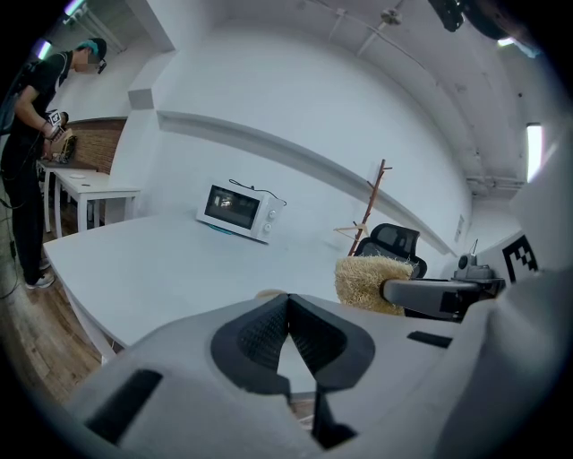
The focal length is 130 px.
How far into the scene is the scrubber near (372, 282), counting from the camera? 12.4 centimetres
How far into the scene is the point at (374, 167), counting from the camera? 105.6 centimetres
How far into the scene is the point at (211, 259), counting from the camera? 39.5 centimetres
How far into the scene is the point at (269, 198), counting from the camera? 66.2 centimetres
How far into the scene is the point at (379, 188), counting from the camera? 110.4 centimetres
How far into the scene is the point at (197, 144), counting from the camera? 96.1 centimetres
